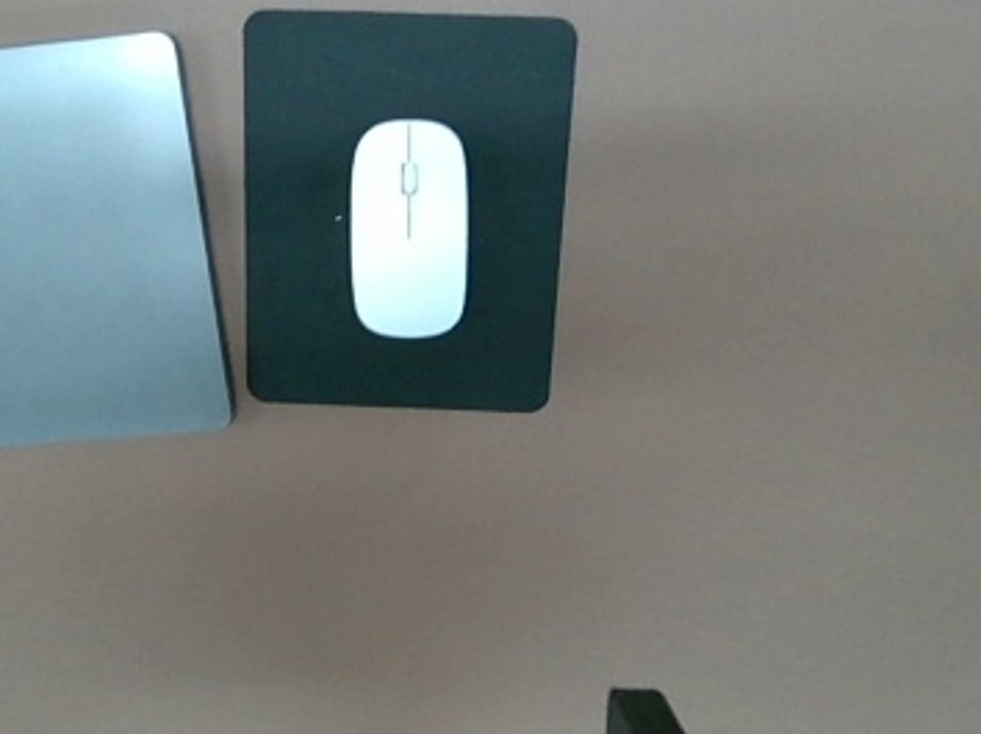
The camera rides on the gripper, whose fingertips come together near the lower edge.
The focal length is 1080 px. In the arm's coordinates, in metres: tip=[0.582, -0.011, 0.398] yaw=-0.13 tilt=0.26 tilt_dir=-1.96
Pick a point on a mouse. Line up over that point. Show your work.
Mouse: at (411, 170)
Where the gripper would land: (389, 169)
Gap right in the image ≈ 0.010 m
Gap up in the image ≈ -0.001 m
Image right, in the arm's axes = (cos(yaw), sin(yaw)) = (cos(-0.13), sin(-0.13)) = (0.992, -0.130)
Image up, in the arm's axes = (-sin(yaw), cos(yaw)) = (0.130, 0.992)
Move = gap right × image right + gap up × image up = 0.010 × (0.992, -0.130) + (-0.001) × (0.130, 0.992) = (0.010, -0.002) m
Goal = tip + move = (0.582, -0.011) + (0.010, -0.002) = (0.592, -0.013) m
Distance to move = √(0.010² + (-0.002)²) = 0.010 m
Lined up before the move (within 0.02 m)? 0.010 < 0.02, so yes
